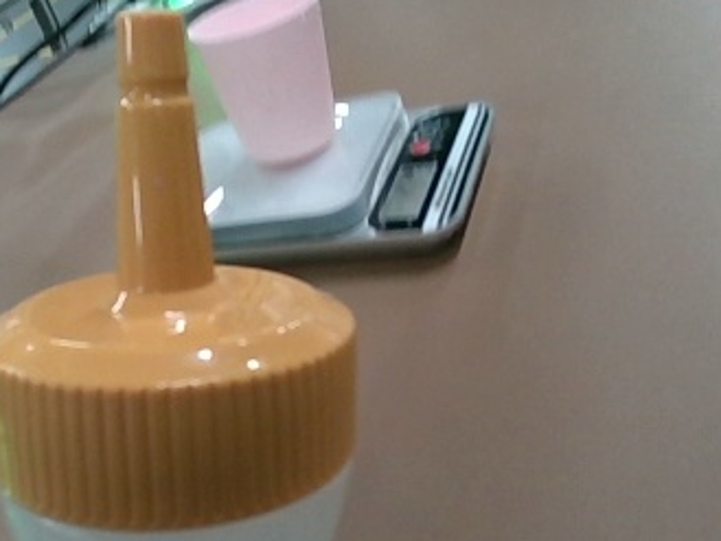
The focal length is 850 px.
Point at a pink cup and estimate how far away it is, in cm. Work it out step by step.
Pixel: (261, 44)
Opposite edges: (220, 95), (326, 59)
Span in pixels = sqrt((326 - 220)^2 + (95 - 59)^2) = 112 px
True span: about 6.3 cm
Depth = focal length * true span / span in pixels = 850 * 6.3 / 112 = 47.8 cm
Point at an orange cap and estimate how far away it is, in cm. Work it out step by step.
Pixel: (174, 390)
Opposite edges: (166, 14), (166, 528)
Span in pixels = 528 - 14 = 514 px
True span: about 5.8 cm
Depth = focal length * true span / span in pixels = 850 * 5.8 / 514 = 9.6 cm
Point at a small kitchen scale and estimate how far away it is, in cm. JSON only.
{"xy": [393, 187], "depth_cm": 47.3}
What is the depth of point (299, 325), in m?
0.099
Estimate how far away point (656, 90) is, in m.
0.508
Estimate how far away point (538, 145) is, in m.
0.502
